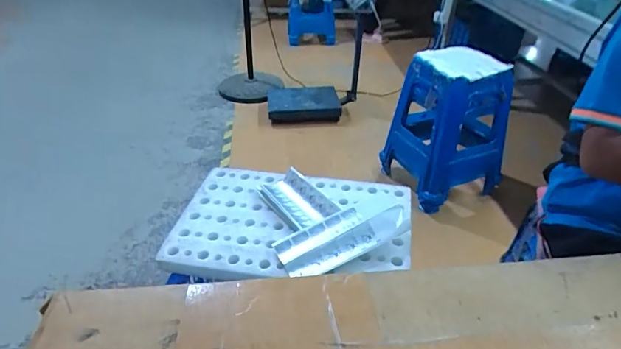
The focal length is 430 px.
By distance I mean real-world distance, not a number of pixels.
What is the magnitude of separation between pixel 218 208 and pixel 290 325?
74.3 cm

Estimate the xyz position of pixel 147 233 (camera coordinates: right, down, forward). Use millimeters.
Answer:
(-674, 243, 1784)

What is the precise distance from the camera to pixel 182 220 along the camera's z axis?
1.05 m

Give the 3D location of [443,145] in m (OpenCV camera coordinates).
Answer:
(0.537, -0.117, 1.736)

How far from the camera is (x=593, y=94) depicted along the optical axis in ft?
2.18

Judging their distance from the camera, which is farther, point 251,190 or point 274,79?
point 274,79

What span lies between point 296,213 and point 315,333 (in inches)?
26.81

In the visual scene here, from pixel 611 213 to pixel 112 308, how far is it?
2.519 ft

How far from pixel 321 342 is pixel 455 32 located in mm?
2547

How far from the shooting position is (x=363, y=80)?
2608 mm

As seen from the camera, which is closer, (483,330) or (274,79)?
(483,330)

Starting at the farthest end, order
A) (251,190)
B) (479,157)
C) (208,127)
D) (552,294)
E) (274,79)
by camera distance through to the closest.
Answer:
(274,79), (208,127), (479,157), (251,190), (552,294)

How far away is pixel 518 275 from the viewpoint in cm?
45.2

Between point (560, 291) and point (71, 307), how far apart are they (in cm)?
48.7

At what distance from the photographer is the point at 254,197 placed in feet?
3.72

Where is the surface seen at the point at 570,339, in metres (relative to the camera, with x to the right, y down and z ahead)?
(0.237, 0.151, 0.393)

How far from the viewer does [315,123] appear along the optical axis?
8.382 feet

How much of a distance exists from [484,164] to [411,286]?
4.939 ft

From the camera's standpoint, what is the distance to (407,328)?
40.2 cm

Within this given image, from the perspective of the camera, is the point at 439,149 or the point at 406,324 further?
the point at 439,149

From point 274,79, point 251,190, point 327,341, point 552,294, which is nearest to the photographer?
point 327,341

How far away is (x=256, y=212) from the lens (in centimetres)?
108.9

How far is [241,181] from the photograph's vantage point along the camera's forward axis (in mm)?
1199
